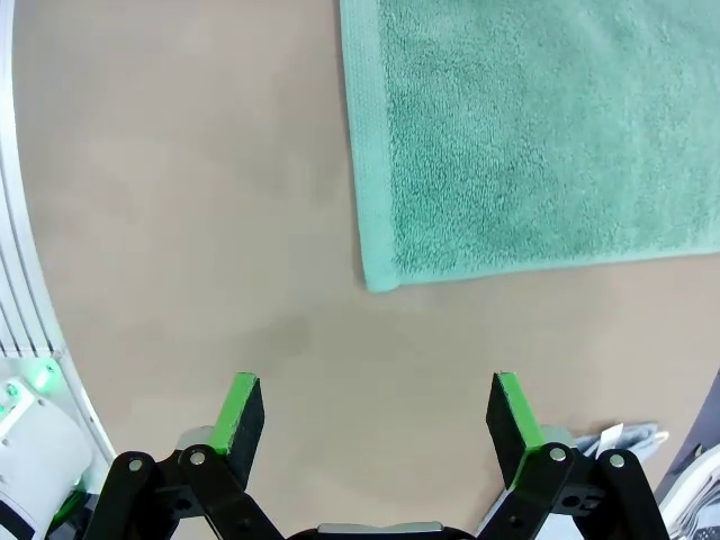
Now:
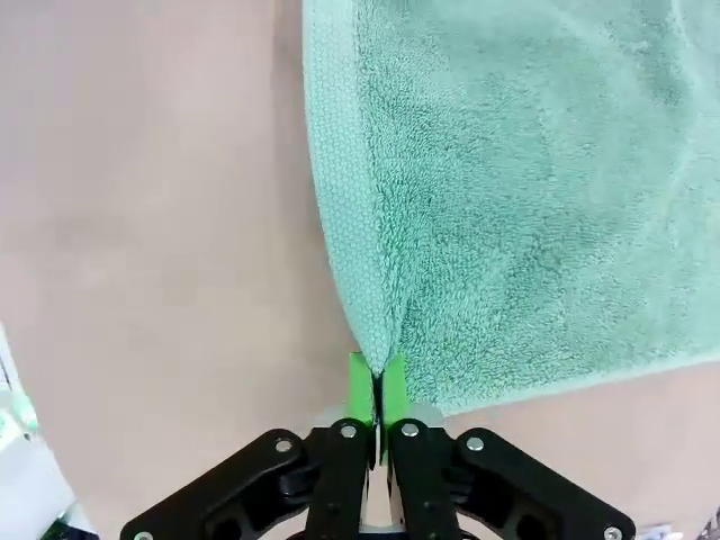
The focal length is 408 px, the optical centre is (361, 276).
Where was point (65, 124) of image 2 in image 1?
[112, 70]
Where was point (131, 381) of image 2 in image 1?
[174, 296]
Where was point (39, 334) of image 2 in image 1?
[81, 267]
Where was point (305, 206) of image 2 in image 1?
[332, 125]
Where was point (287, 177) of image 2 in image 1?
[316, 102]
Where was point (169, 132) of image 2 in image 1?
[214, 71]
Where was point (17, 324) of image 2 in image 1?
[56, 262]
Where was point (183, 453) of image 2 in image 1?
[223, 361]
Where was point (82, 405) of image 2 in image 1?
[123, 331]
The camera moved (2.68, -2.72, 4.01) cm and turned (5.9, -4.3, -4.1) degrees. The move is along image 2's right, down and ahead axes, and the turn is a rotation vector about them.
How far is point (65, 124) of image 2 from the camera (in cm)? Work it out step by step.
In image 1: (112, 70)
Lens distortion: too large to triangulate
Depth by eye ≈ 14.1 cm
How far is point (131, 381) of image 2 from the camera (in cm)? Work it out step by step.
In image 1: (174, 296)
Lens distortion: too large to triangulate
Depth by eye ≈ 18.1 cm
